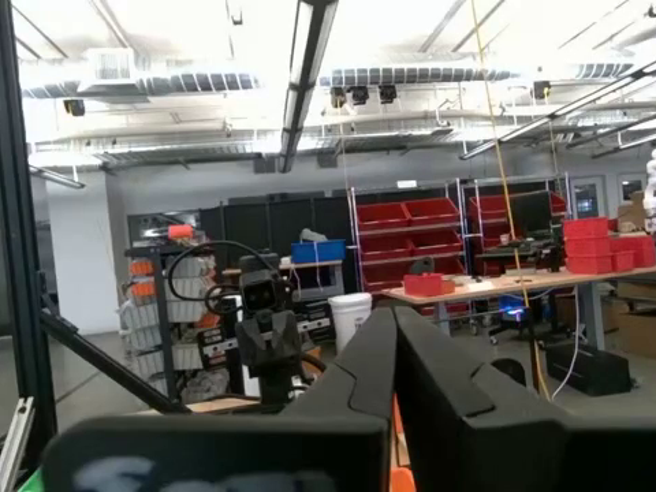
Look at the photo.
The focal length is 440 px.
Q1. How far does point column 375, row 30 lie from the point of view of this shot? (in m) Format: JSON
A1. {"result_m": 3.71}

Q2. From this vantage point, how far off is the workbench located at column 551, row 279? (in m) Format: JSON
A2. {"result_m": 2.60}

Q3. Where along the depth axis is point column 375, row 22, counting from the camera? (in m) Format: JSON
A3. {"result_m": 3.61}

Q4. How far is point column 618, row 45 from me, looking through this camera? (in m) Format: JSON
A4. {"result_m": 4.09}

